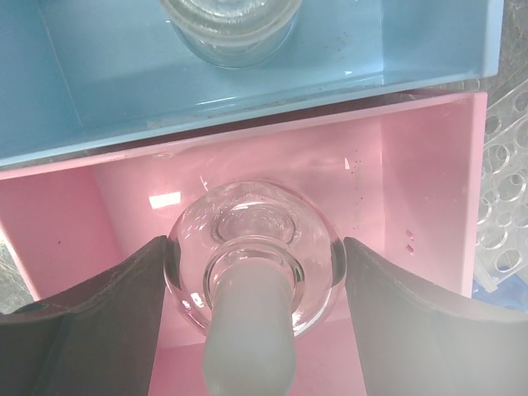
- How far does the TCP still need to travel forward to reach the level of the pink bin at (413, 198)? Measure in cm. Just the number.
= 1.7
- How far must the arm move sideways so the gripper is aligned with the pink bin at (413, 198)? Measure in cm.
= right: 7.3
